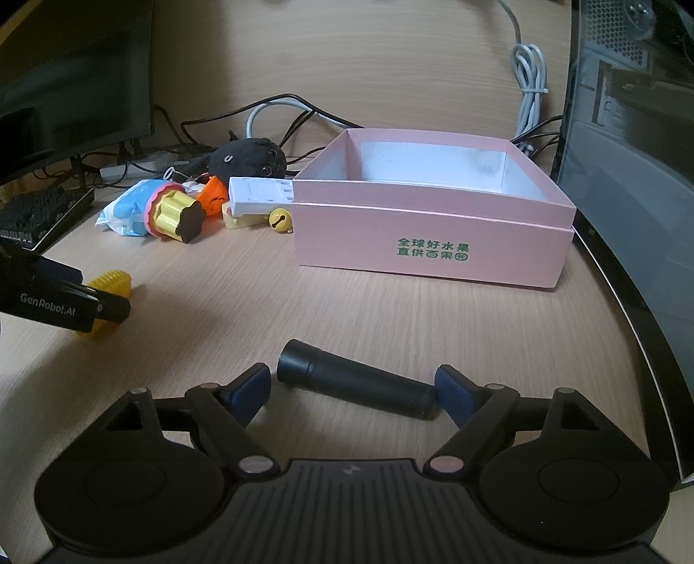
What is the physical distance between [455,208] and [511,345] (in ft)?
0.297

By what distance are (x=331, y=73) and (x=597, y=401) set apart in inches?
18.20

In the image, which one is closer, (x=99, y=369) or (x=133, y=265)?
(x=99, y=369)

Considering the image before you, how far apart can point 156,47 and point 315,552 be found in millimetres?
653

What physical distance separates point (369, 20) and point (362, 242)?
338mm

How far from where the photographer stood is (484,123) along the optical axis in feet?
1.216

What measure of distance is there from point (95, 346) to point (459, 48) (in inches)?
19.43

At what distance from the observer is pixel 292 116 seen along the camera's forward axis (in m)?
0.425

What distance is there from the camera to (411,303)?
0.666ft

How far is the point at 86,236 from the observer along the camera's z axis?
29.2 cm

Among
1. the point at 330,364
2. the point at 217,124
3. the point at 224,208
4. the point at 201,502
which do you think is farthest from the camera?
the point at 217,124

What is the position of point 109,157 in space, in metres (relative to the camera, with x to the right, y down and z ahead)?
(-0.483, -0.259, 0.472)

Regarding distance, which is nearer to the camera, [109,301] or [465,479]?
[465,479]

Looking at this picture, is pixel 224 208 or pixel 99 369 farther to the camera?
pixel 224 208

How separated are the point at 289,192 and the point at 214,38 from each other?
1.129ft

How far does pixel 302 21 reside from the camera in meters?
0.331

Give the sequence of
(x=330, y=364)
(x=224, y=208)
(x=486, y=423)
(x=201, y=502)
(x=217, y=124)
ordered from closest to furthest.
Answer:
(x=201, y=502)
(x=486, y=423)
(x=330, y=364)
(x=224, y=208)
(x=217, y=124)

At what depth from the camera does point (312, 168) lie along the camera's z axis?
9.14 inches

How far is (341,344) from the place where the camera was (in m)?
0.177

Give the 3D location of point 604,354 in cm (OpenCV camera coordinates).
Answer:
(16.8, 4.4, 16.2)

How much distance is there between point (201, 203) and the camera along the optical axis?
27.2cm

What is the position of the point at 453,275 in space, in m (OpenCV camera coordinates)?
(0.072, -0.008, 0.219)

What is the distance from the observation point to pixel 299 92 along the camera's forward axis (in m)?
0.399
